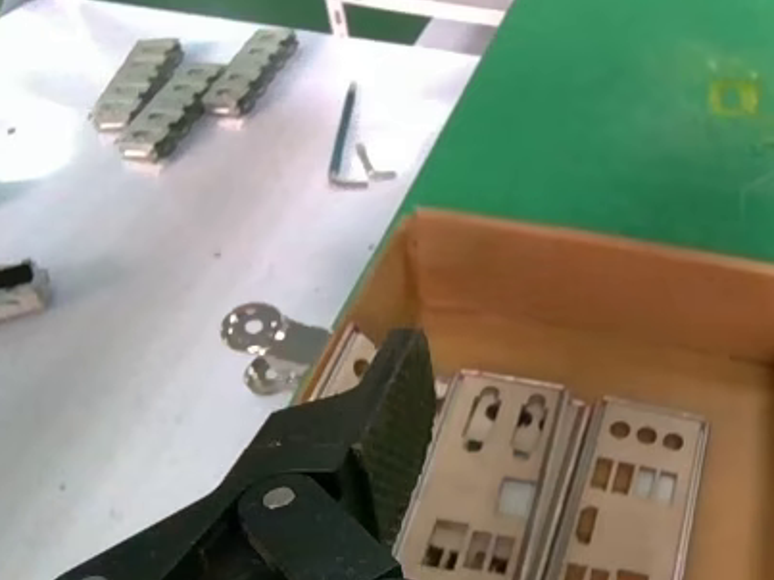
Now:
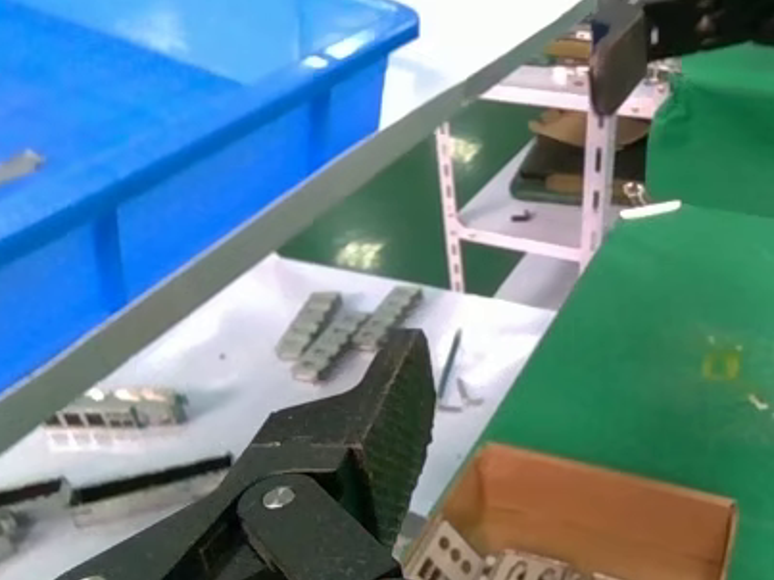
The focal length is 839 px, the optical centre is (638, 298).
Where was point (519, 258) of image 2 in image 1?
[423, 22]
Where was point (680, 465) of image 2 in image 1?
[703, 233]
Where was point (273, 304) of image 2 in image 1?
[82, 58]
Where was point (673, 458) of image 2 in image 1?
[690, 223]
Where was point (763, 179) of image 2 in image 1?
out of view
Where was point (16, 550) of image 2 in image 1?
out of view
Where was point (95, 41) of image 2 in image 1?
out of view
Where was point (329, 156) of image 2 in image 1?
out of view
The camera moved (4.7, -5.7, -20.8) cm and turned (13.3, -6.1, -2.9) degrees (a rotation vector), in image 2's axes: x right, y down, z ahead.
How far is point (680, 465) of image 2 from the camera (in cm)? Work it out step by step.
Match in image 1: (703, 233)
Lens distortion: small
With the camera's turn undone = (703, 233) rotated by (-13.3, 6.1, 2.9) degrees = (794, 435)
Shift in x = 794 - 680 = 114 px
Pixels from centre = 794 - 638 = 156 px
Depth = (focal length × move right - pixels from centre × move ahead) / shift = (839 × 4.7 - 156 × (-20.8)) / 114 = (3943.3 - (-3244.8)) / 114 = 7188.1 / 114 = 63.1 cm
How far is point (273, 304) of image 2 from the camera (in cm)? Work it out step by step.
Match in image 1: (82, 58)
Lens distortion: small
With the camera's turn undone = (82, 58) rotated by (-13.3, 6.1, 2.9) degrees = (228, 244)
Shift in y = 244 - 304 = -60 px
Pixels from centre = 244 - 298 = -54 px
Depth = (focal length × move down - pixels from centre × move ahead) / shift = (839 × (-5.7) - (-54) × (-20.8)) / (-60) = (-4782.3 - 1123.2) / (-60) = -5905.5 / (-60) = 98.4 cm
